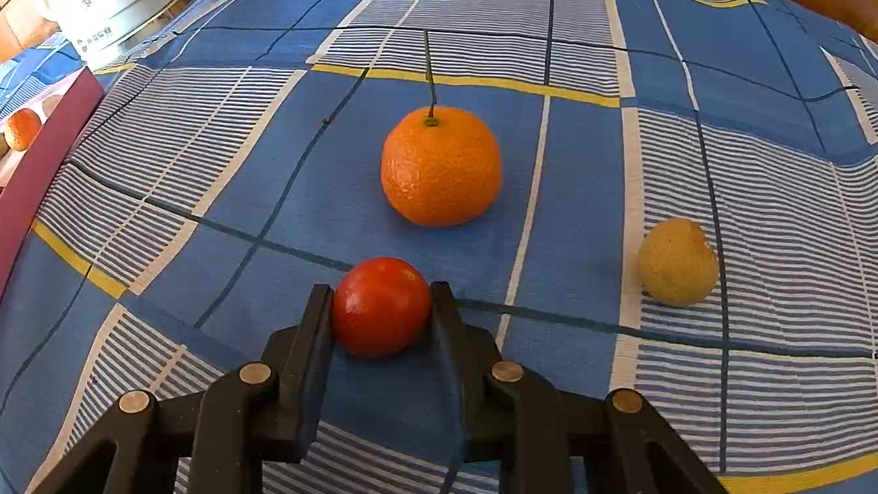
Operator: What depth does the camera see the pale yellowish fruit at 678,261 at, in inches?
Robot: 4
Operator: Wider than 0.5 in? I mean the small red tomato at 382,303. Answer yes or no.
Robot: yes
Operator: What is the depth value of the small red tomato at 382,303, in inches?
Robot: 4
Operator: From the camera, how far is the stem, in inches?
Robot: 5
